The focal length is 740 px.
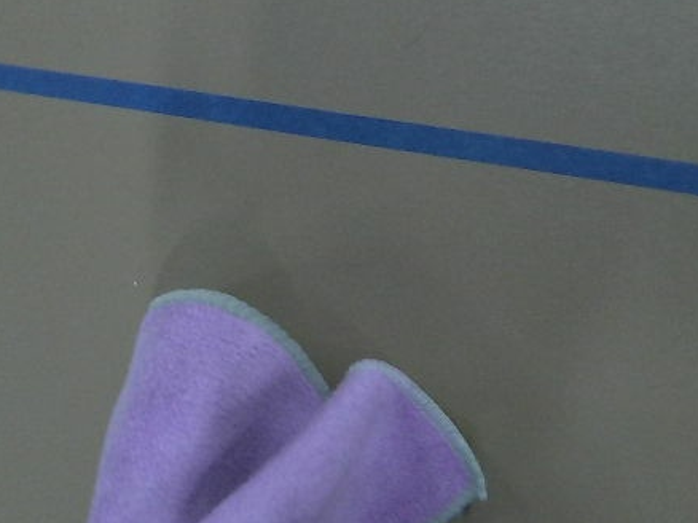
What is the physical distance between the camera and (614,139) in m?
0.252

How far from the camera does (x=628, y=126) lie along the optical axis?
25.1 centimetres

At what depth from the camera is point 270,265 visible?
27.7cm

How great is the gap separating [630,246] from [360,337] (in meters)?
0.099

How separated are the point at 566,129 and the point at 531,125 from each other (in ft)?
0.039

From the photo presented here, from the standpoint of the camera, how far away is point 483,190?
26.1 centimetres

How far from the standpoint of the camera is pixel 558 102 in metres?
0.255

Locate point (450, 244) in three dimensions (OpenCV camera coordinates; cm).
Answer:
(3.6, -0.6, 26.3)

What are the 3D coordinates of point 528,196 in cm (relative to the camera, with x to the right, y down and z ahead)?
(6.2, -2.2, 25.8)

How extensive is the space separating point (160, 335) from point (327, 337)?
0.200 ft

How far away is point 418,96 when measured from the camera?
0.867 ft

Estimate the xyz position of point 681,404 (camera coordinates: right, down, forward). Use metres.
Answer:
(0.114, 0.049, 0.250)

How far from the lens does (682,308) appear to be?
0.249 metres

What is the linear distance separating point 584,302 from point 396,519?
0.338 ft

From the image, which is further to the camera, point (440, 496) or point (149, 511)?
point (440, 496)

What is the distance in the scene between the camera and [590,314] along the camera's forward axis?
0.255m

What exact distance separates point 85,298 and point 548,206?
181 mm

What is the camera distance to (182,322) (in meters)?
0.266

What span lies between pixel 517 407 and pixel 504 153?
3.52 inches

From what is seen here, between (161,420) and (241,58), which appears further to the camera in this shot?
(241,58)
